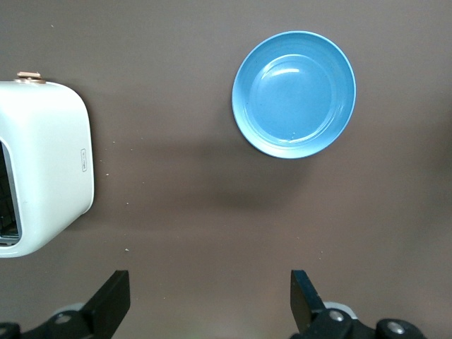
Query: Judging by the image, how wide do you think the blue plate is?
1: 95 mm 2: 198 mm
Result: 2
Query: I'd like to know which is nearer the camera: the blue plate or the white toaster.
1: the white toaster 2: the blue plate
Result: 1
